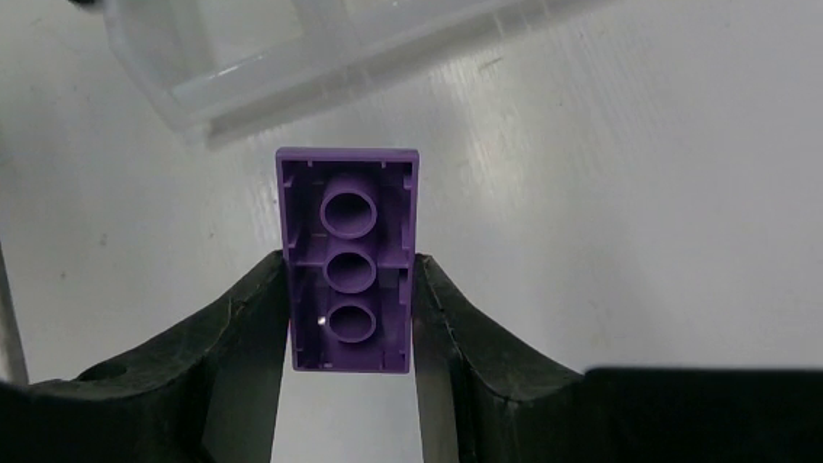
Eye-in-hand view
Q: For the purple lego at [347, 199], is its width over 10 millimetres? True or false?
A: True.
